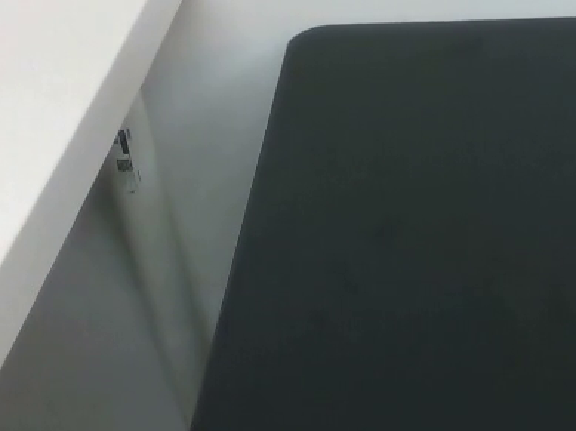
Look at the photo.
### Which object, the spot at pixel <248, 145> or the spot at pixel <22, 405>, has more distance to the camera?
spot at pixel <22, 405>

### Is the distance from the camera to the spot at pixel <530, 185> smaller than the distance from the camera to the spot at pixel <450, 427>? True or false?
false

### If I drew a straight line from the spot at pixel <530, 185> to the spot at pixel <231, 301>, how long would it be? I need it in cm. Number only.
17.0

